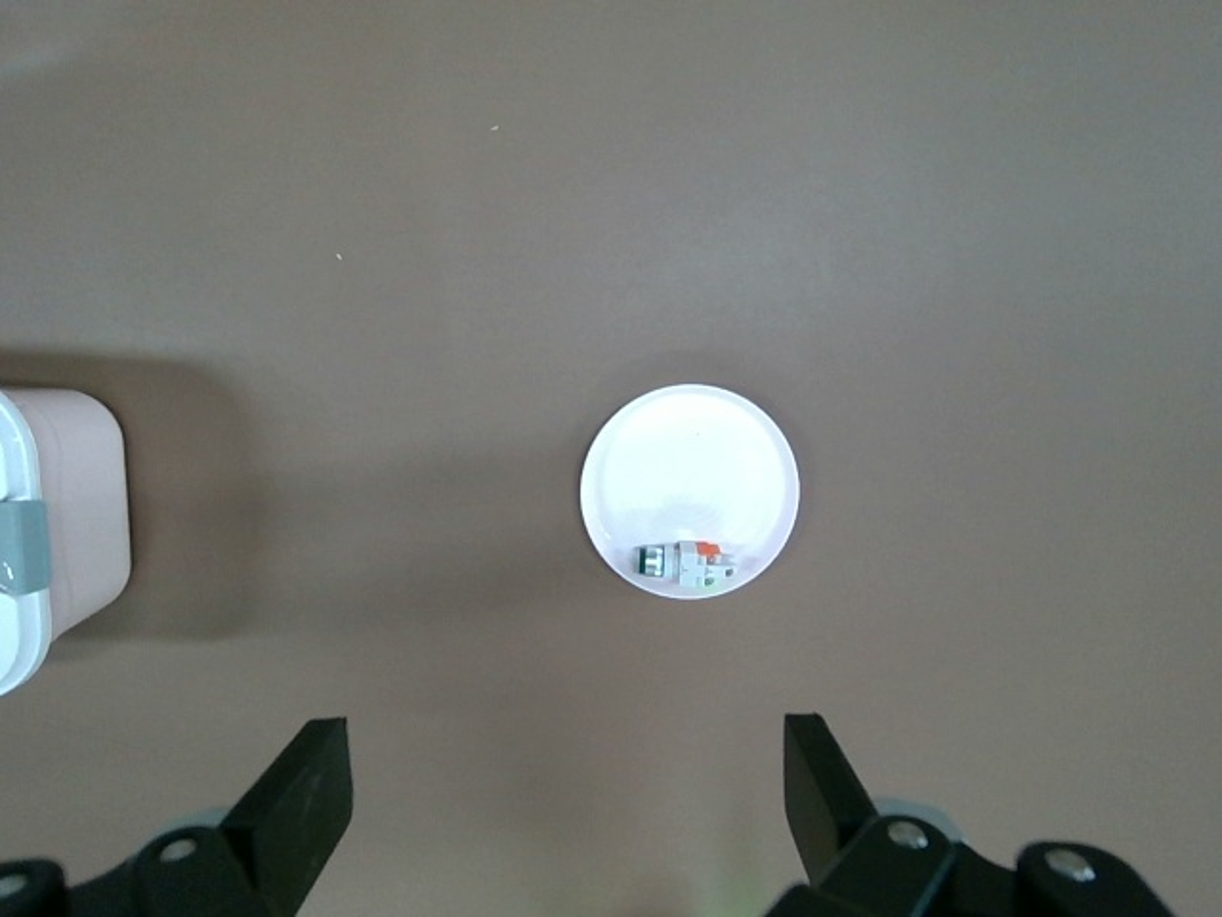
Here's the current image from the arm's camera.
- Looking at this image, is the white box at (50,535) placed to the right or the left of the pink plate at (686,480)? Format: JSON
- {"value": "left"}
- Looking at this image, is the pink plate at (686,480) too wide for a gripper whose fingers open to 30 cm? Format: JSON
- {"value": false}
